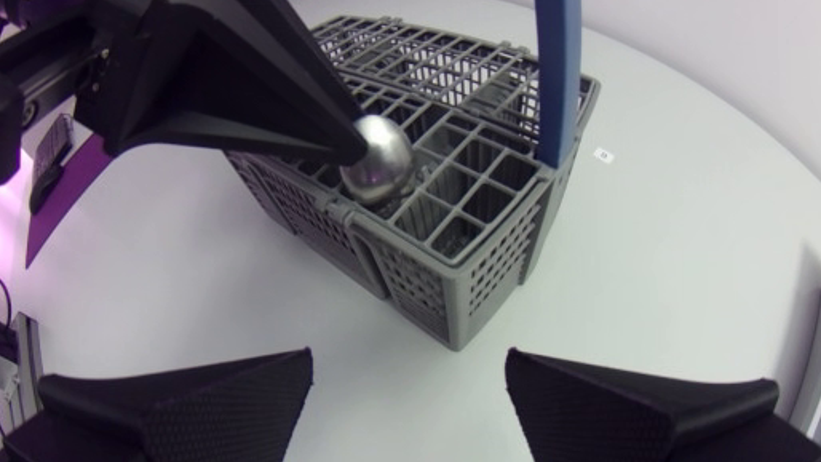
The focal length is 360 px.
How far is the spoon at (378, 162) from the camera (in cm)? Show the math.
Real span ≈ 3.4 cm
Edge pixels: (365, 204), (392, 120)
Span in the image = sqrt((392 - 365)^2 + (204 - 120)^2) = 88 px
Distance from the camera = focal length * real span / span in the image = 360 * 3.4 / 88 = 13.9 cm
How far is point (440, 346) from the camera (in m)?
0.233
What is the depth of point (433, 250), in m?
0.127
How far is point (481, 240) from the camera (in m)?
0.127
